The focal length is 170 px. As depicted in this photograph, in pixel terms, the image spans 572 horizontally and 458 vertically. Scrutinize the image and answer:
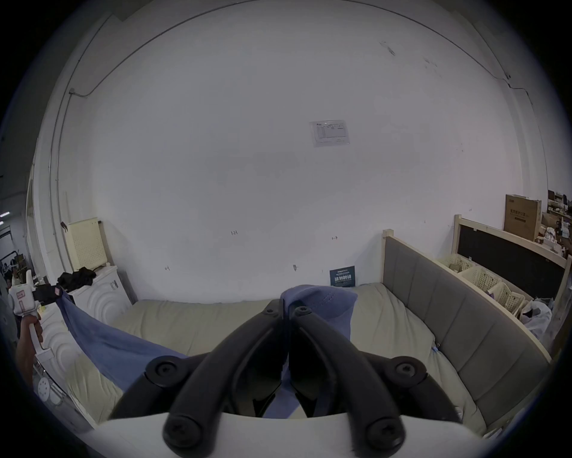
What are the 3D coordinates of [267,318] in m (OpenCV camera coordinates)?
(-0.010, 0.048, 0.082)

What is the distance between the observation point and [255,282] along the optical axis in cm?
110.2

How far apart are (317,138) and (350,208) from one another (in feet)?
1.54

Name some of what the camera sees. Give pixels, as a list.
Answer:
- grey headboard [450, 297]

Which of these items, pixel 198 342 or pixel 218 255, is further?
pixel 218 255

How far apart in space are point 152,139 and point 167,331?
1.32 meters

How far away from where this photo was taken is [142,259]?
109.9cm

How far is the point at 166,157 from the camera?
3.026 feet

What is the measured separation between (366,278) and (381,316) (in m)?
0.43

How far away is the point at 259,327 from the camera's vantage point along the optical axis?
7.3cm

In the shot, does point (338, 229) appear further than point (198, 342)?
Yes

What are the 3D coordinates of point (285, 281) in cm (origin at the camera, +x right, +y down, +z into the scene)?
(-0.5, 34.7, 109.9)

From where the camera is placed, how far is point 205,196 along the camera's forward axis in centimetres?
98.2

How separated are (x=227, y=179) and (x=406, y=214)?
1202 millimetres

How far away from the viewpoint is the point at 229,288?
111.6cm

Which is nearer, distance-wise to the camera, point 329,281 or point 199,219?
point 199,219

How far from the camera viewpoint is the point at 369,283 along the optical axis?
1.02 metres

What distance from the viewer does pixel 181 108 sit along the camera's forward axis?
839mm
